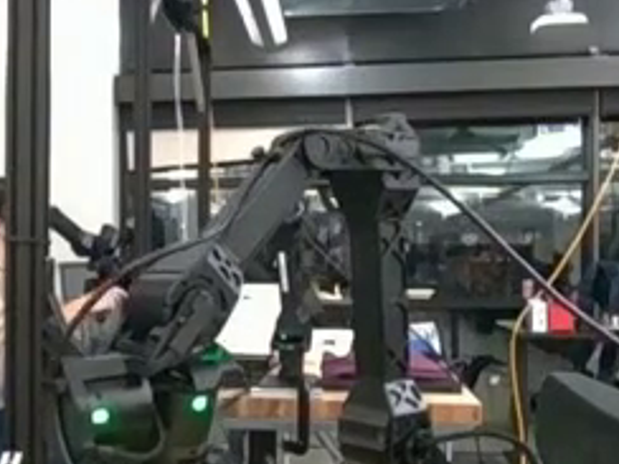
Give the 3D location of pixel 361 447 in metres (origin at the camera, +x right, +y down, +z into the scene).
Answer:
(0.045, 0.195, 0.748)

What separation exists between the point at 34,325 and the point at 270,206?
0.275m

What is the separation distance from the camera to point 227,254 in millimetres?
636

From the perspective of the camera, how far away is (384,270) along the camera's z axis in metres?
0.756

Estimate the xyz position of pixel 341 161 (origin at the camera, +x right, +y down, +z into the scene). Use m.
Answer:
(0.024, -0.059, 0.715)

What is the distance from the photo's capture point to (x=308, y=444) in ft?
5.625

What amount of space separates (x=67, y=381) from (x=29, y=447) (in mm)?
268

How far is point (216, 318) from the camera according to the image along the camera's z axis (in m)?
0.614

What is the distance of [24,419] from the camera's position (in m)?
0.774

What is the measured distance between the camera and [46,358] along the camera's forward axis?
0.786 m

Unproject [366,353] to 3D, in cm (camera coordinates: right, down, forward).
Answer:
(4.9, 11.1, 75.9)

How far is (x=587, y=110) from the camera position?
15.064ft

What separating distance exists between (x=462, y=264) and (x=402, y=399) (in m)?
3.546

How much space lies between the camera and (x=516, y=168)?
4.642m

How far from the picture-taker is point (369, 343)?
2.492 feet
